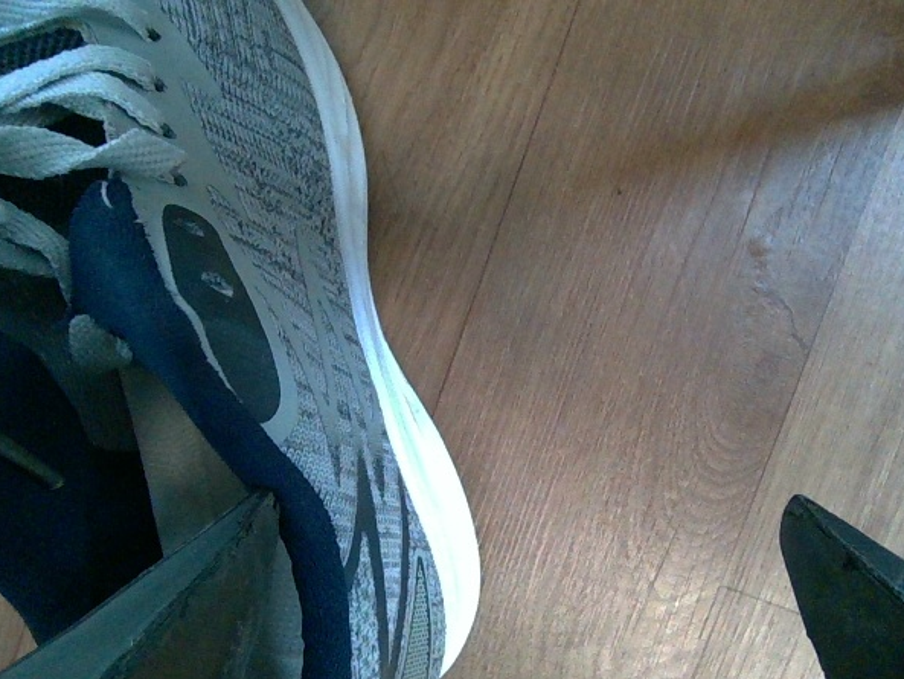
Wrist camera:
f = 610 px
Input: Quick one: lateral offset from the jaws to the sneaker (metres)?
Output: left by 0.054
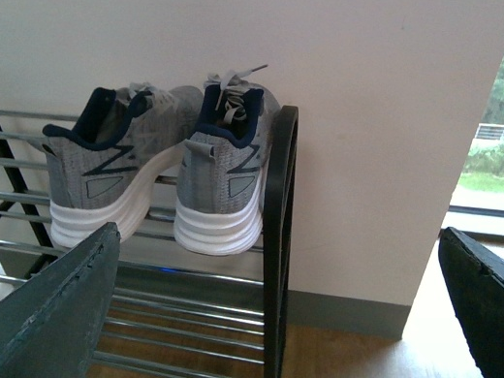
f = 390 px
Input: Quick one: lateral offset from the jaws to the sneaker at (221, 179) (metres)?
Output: left by 0.030
